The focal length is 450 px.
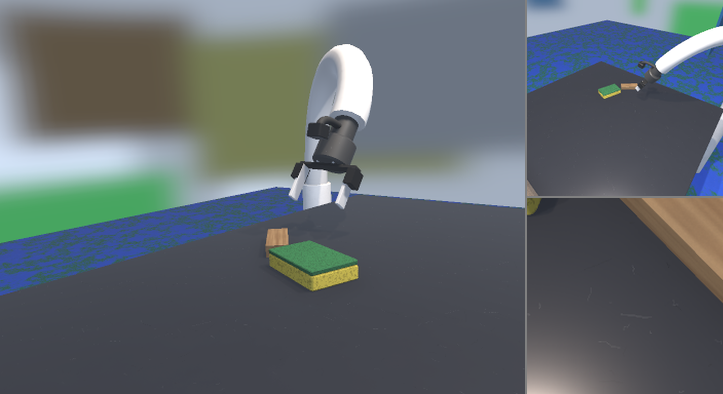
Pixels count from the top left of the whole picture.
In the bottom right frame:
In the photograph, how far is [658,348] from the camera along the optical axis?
0.174 metres

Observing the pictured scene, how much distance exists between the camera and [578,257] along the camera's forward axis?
0.617 ft

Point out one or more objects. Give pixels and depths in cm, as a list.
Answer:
- block (714,223): 16.8 cm

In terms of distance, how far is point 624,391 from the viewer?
0.170 metres

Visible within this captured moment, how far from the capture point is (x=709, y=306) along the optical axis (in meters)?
0.178

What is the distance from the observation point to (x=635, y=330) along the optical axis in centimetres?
17.7

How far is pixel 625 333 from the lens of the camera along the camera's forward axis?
17.7 cm

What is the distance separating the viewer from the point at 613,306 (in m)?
0.181
